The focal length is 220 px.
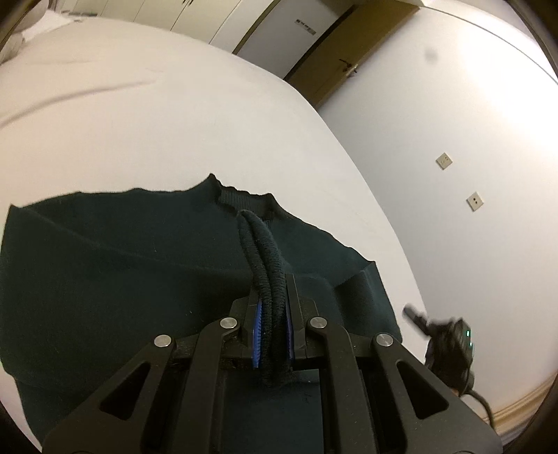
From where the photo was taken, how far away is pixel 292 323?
0.081 m

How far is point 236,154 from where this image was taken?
1.110 feet

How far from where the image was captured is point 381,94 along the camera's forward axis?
155.4 cm

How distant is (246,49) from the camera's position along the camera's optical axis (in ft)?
7.328

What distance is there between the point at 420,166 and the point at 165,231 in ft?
5.337

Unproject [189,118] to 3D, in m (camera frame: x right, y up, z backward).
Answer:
(-0.143, 0.183, -0.319)

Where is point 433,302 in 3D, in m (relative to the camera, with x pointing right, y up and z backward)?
(1.034, -0.497, -1.047)

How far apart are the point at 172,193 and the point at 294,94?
3.589 feet

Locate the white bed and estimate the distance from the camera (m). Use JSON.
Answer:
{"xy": [139, 122], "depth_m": 0.244}

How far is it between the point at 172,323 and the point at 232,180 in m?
0.207

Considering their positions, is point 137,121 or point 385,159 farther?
point 385,159

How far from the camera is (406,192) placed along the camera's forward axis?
1328mm

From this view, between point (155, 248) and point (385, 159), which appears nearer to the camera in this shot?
point (155, 248)

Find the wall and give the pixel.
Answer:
(471, 157)

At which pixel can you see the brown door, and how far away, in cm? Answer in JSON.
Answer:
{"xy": [335, 63], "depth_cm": 191.5}

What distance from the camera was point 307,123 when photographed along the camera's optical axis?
0.743 metres

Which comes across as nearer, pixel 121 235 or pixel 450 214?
pixel 121 235

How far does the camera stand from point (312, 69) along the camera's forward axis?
7.297ft

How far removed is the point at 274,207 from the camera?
0.301 meters

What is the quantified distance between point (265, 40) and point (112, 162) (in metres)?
3.263
